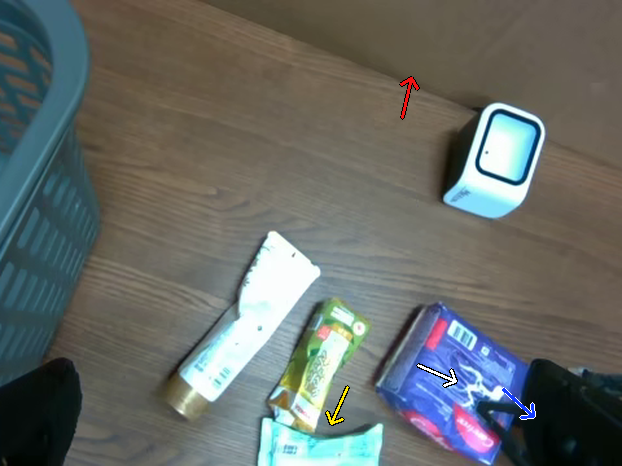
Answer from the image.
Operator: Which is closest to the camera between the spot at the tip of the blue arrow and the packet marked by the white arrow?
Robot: The spot at the tip of the blue arrow
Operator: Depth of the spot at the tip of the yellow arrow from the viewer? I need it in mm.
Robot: 466mm
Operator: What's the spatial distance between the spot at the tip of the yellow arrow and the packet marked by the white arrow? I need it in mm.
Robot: 143mm
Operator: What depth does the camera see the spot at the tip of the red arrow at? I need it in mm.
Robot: 612mm
